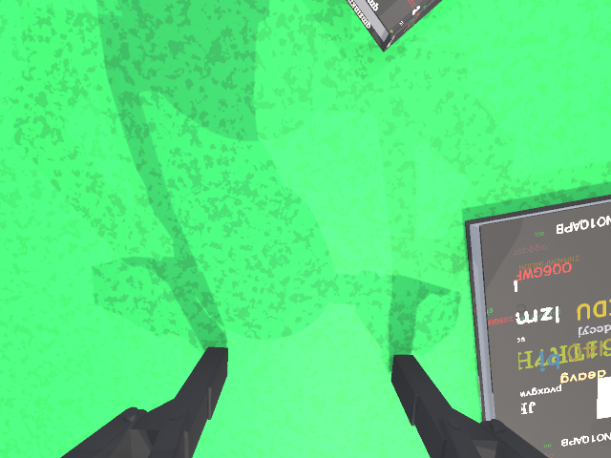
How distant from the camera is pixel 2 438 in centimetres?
15.9

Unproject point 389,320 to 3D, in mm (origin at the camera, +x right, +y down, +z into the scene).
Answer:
(41, 45, 141)

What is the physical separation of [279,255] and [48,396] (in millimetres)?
147

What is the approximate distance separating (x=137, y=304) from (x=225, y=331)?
4.5 cm

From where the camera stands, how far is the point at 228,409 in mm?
153

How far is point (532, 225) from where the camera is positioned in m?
0.119

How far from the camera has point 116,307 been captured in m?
0.143

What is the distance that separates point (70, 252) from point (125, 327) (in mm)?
45

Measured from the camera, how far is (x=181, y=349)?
5.77 inches

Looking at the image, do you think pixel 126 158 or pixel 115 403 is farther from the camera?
pixel 115 403

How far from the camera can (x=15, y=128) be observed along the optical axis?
0.127 metres

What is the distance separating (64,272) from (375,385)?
0.164 m

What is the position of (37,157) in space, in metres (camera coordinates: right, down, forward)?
(-0.120, -0.032, 0.129)

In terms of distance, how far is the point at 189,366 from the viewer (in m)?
0.148

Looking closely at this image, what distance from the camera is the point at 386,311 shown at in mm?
140

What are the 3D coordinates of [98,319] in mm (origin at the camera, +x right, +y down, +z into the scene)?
(-103, 45, 144)

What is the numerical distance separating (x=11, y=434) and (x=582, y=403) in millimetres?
294

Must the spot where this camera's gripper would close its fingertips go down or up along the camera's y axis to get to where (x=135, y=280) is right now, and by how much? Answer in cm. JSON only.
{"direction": "up", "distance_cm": 4.2}

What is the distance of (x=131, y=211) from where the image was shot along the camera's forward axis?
0.133 m

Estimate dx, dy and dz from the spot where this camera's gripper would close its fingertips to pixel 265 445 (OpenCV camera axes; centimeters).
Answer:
(-2.4, 5.1, 1.5)

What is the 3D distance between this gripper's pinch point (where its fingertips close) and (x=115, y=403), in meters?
0.107

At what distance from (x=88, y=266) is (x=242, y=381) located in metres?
0.095
